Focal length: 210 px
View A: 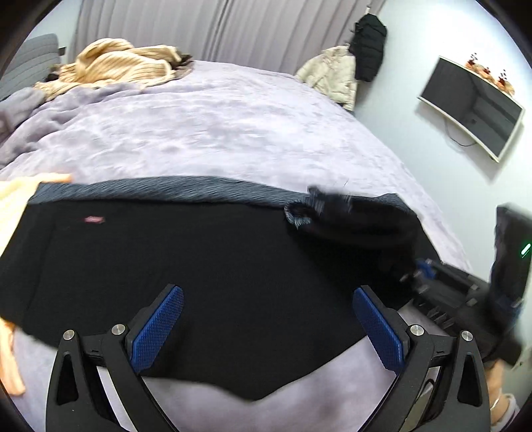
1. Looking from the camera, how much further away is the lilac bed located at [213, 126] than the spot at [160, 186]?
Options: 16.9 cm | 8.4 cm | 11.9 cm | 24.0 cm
16.9 cm
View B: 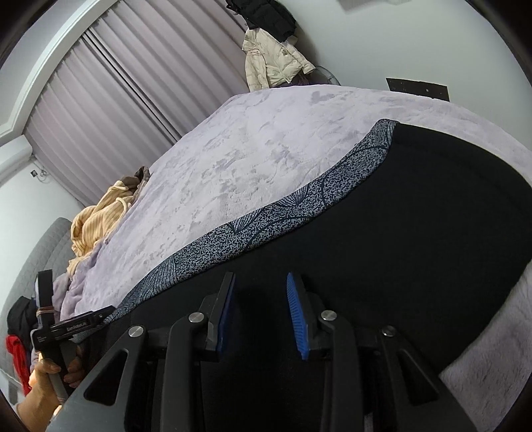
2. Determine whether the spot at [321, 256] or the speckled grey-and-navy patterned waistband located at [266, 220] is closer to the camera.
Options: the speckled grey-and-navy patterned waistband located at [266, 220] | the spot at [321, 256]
the spot at [321, 256]
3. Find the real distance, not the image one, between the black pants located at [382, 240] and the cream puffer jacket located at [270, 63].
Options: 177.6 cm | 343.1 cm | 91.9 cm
177.6 cm
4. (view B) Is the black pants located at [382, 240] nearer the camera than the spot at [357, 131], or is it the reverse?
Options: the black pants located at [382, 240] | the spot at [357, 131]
the black pants located at [382, 240]
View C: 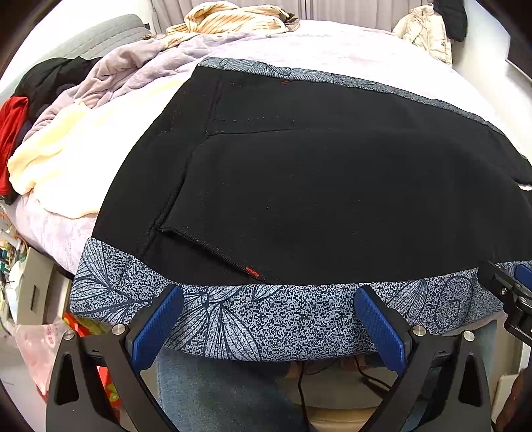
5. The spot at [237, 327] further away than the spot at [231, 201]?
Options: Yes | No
No
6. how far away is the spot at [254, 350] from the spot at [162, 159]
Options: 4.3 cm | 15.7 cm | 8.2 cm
15.7 cm
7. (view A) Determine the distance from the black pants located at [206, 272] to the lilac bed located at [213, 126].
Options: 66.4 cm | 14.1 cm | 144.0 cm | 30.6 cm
30.6 cm
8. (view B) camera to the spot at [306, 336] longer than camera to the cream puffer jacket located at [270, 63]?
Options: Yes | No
No
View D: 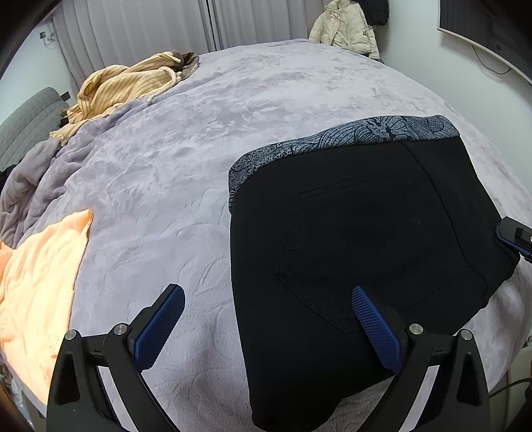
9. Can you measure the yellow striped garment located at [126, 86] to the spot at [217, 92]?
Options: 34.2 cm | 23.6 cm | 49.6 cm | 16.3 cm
49.6 cm
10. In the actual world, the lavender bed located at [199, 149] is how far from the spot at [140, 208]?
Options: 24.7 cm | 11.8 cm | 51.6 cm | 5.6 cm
11.8 cm
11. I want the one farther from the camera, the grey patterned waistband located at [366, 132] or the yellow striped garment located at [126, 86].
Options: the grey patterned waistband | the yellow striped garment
the yellow striped garment
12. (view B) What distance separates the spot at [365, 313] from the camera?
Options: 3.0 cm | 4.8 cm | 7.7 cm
7.7 cm
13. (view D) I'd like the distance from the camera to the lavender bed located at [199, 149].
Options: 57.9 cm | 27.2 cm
27.2 cm
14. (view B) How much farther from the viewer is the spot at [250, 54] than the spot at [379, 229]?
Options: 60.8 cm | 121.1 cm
121.1 cm
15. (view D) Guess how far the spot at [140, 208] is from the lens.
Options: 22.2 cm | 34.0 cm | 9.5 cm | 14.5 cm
22.2 cm
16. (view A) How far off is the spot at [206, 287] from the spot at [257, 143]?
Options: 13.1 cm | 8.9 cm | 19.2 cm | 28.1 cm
28.1 cm
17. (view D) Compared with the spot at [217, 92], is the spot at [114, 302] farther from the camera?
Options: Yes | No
No
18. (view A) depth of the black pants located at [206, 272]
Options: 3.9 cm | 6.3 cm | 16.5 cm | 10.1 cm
16.5 cm
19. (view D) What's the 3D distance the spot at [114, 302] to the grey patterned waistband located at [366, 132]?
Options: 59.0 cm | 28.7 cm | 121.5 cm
28.7 cm
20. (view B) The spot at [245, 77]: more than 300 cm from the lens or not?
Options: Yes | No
No
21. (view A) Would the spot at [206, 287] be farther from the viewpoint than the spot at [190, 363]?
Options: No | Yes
Yes
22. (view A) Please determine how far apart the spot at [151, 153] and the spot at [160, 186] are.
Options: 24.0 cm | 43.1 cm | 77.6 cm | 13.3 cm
13.3 cm
